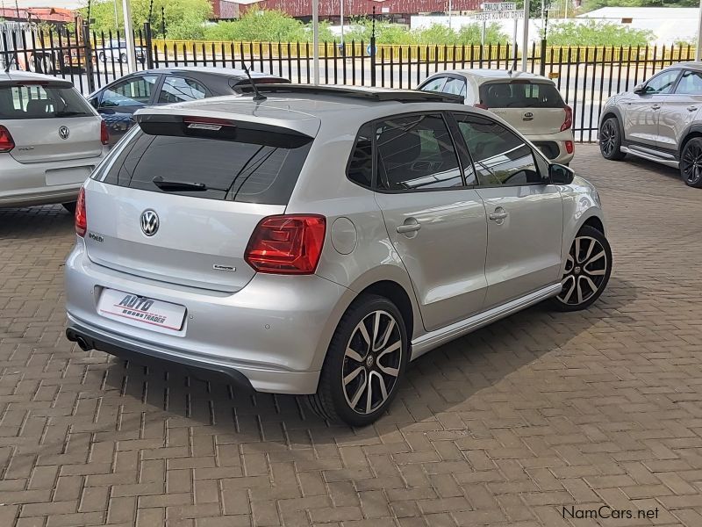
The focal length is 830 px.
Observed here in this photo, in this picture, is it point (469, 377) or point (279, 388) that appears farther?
point (469, 377)

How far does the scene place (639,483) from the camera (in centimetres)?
377

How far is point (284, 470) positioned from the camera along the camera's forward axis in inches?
151

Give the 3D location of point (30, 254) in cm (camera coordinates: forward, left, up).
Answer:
(782, 301, 9)

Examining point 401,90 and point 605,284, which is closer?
point 401,90

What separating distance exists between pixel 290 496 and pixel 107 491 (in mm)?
795

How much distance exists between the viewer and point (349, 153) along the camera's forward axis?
13.6ft

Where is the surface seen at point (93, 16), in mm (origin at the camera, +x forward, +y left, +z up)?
(63031, 19494, 18697)

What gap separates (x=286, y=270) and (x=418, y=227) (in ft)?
3.05

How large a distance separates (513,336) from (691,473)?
1972 millimetres

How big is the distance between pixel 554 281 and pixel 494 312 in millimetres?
821

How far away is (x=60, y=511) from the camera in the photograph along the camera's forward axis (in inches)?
136

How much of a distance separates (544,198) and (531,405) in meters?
1.53

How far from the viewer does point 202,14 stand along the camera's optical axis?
64.5 metres

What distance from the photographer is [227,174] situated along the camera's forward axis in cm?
397

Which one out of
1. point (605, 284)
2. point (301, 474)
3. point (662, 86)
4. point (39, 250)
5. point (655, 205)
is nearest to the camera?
point (301, 474)

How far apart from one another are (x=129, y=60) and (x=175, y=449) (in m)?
11.6

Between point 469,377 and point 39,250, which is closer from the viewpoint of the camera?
point 469,377

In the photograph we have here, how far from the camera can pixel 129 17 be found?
14.3 meters

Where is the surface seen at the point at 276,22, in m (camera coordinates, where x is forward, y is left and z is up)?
(59.09, 5.26, 17.09)

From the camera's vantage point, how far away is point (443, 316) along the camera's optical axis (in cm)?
472

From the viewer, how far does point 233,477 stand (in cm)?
375

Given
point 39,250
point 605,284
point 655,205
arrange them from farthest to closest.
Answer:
1. point 655,205
2. point 39,250
3. point 605,284
